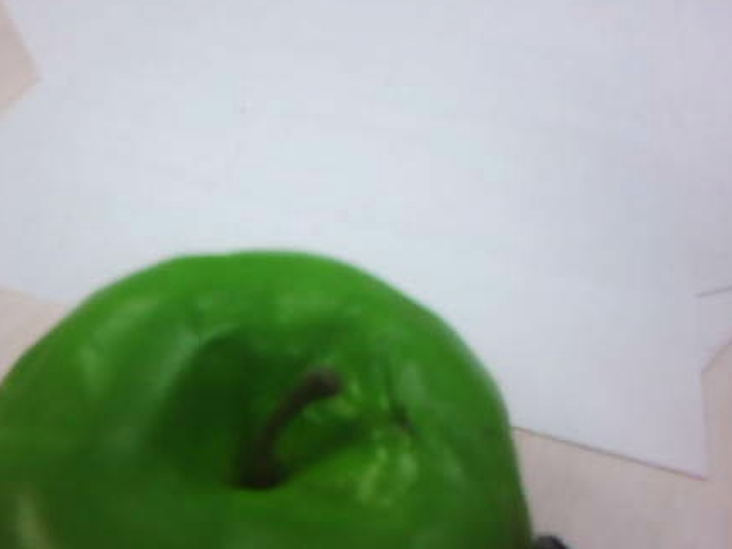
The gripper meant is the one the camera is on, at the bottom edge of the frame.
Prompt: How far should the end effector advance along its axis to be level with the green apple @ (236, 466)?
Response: 0.2 inches

